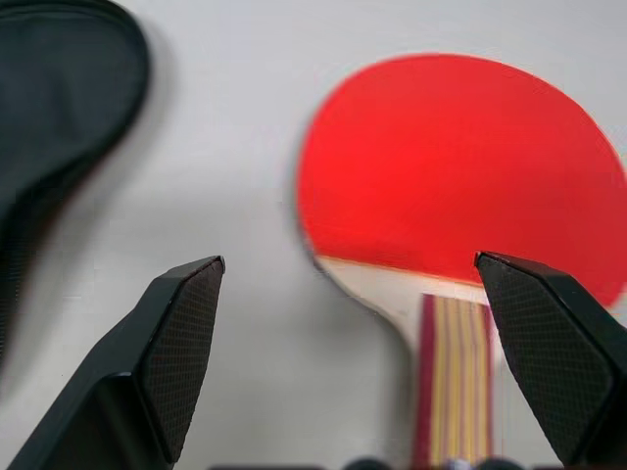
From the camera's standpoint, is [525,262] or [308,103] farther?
[308,103]

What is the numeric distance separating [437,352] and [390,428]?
0.116ft

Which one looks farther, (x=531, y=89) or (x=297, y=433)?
(x=531, y=89)

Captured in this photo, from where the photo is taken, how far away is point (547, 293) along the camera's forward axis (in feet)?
0.241

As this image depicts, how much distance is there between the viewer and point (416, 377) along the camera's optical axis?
145 mm

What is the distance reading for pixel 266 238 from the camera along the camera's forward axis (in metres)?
0.191

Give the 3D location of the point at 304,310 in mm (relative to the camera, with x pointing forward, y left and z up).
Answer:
(173, 2, -34)

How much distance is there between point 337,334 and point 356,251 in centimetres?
4.0

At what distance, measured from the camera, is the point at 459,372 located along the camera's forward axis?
142 millimetres

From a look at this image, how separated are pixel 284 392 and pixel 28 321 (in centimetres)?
11.4

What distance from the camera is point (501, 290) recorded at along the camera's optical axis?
0.093 m

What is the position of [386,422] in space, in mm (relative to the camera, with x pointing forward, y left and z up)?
(151, -31, -73)

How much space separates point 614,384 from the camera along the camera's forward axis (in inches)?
2.28

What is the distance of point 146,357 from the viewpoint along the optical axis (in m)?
0.061

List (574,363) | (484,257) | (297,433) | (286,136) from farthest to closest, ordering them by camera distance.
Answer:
(286,136)
(297,433)
(484,257)
(574,363)

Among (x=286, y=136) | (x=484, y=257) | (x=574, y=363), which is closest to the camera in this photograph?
(x=574, y=363)

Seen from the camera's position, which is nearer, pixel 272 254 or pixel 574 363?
pixel 574 363

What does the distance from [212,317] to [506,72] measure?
24.3cm

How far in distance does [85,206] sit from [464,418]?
0.195m

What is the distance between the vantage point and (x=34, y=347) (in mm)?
160

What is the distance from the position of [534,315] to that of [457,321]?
0.078 meters

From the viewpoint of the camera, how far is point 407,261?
0.181m

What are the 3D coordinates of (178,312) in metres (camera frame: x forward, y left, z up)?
(0.073, 0.024, -0.015)
